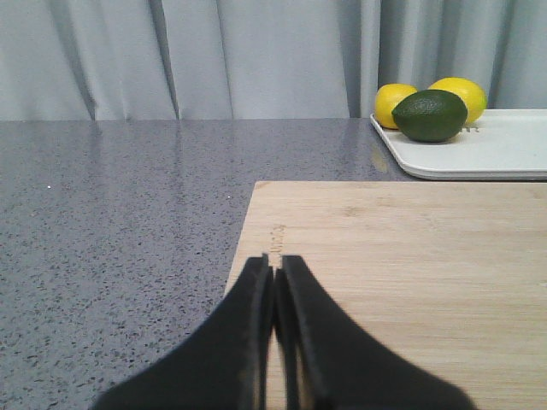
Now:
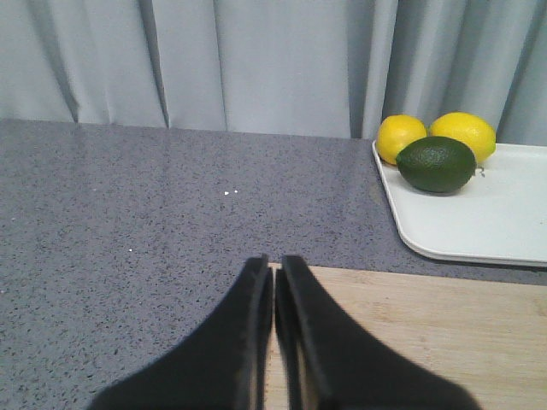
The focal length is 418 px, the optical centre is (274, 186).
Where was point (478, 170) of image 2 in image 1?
[472, 128]
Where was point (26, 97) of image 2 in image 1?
[47, 101]
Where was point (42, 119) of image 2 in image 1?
[62, 121]
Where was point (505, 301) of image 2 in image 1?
[504, 192]
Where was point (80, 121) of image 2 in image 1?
[97, 119]
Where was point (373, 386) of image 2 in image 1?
on the gripper
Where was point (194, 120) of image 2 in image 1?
[202, 112]
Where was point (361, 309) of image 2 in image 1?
[367, 202]
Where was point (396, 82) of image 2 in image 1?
[387, 64]
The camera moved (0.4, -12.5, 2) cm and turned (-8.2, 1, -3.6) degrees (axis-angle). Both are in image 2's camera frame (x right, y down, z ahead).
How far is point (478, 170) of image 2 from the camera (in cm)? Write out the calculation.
Match in image 1: (472, 128)
Lens distortion: small
With the camera's turn undone = (472, 128) rotated by (8.2, -1, 3.6) degrees = (474, 79)
Parallax in y = 79 - 170 = -91 px
Pixels from centre = 79 - 186 = -107 px
Depth = (focal length * move down - pixels from centre * move ahead) / parallax = (418 * (-12.5) - (-107) * 2) / (-91) = (-5225 - (-214)) / (-91) = -5011 / (-91) = 55.1 cm
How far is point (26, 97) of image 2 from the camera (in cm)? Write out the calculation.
Match in image 1: (47, 101)
Lens distortion: small
With the camera's turn undone = (47, 101) rotated by (8.2, -1, 3.6) degrees = (35, 20)
Parallax in y = 20 - 97 = -77 px
Pixels from centre = 20 - 186 = -166 px
Depth = (focal length * move down - pixels from centre * move ahead) / parallax = (418 * (-12.5) - (-166) * 2) / (-77) = (-5225 - (-332)) / (-77) = -4893 / (-77) = 63.5 cm
